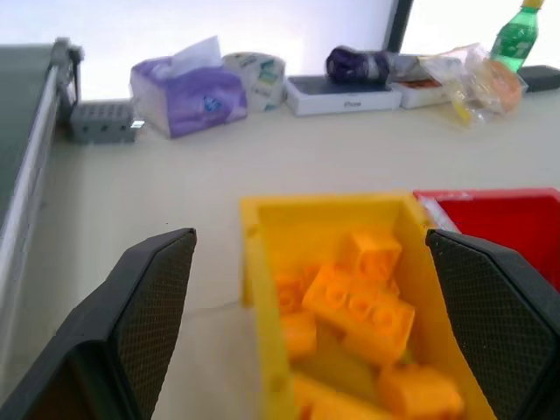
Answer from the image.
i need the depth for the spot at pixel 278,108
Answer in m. The depth is 0.516 m.
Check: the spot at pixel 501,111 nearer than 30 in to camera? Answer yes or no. yes
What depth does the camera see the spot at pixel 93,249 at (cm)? I'd say 27.2 cm.
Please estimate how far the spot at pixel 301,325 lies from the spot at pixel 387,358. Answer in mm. Around 52 mm, point to point.
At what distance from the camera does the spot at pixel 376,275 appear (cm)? It's roughly 23.2 cm from the lens.
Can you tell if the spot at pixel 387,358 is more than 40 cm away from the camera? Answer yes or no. no
